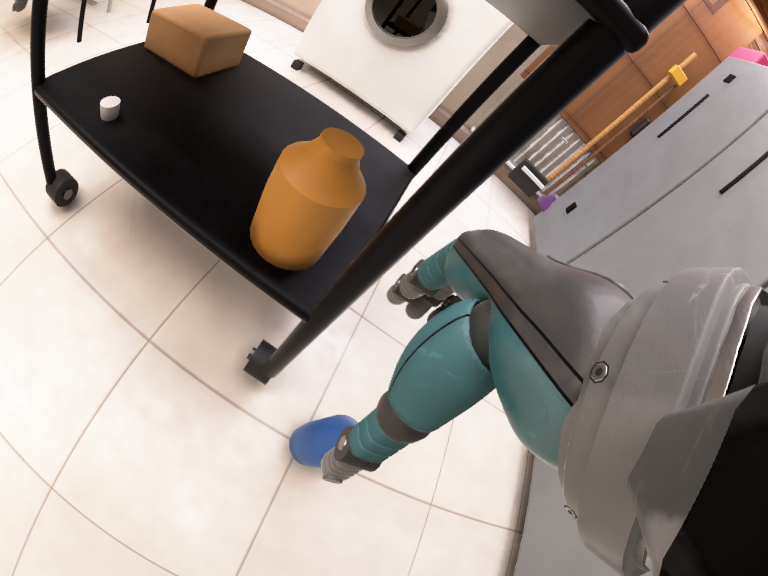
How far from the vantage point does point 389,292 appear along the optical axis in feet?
0.708

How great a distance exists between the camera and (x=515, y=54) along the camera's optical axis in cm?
52.1

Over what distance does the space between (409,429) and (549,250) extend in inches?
72.52

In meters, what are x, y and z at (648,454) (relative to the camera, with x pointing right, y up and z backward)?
(0.030, -0.019, -0.025)

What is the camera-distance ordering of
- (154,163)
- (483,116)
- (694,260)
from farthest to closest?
(483,116), (694,260), (154,163)

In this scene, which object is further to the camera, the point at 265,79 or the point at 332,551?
the point at 265,79

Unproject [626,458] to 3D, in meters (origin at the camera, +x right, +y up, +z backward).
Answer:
(0.034, -0.024, -0.032)

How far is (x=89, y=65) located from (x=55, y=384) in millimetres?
689

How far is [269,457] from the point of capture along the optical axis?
24.82 inches

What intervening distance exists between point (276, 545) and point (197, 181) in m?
0.730

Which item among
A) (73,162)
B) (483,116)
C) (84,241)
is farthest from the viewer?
(483,116)

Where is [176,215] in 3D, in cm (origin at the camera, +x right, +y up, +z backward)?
(-29.5, 10.3, -39.3)

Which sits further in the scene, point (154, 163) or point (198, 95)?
point (198, 95)

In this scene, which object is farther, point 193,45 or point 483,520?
point 483,520

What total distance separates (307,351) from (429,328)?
767 millimetres

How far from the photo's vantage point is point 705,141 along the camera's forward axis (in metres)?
0.877

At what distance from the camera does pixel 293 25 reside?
1883mm

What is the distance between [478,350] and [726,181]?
4.987ft

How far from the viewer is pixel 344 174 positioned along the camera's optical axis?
0.356 metres

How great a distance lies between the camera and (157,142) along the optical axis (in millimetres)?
419

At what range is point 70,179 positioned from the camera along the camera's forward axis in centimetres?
52.9

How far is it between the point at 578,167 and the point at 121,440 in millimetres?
2476

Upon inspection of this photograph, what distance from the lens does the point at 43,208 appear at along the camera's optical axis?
0.520m
